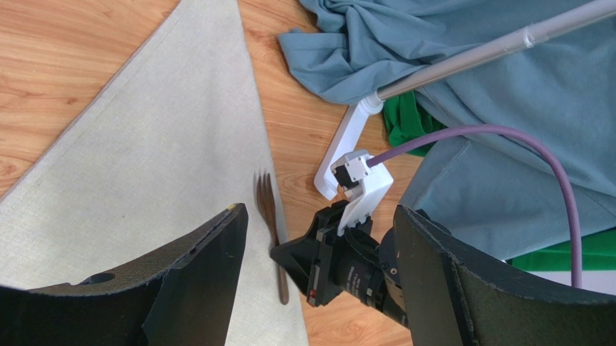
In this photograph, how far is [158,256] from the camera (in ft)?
0.297

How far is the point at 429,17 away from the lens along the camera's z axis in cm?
50.8

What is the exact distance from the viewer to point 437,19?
50.3cm

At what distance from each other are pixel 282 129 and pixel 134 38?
0.199 metres

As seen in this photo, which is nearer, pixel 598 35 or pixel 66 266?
pixel 66 266

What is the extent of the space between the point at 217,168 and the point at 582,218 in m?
0.397

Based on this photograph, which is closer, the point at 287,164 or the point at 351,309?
the point at 287,164

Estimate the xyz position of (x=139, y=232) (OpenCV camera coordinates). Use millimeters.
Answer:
(-167, 59, 356)

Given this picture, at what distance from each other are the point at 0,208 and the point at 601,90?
0.564 m

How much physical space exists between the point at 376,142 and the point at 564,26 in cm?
30.0

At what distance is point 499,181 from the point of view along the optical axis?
424 mm

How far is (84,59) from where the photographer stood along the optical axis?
0.346 meters

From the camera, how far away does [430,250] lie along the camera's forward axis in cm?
9.8

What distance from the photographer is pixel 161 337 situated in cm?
7.2

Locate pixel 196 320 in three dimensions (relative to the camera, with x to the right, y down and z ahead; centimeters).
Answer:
(-2.8, 3.8, 9.1)

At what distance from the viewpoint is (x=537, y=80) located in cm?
38.6

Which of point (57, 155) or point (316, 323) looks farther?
point (316, 323)

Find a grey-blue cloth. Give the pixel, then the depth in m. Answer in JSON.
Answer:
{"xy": [360, 19], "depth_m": 0.509}
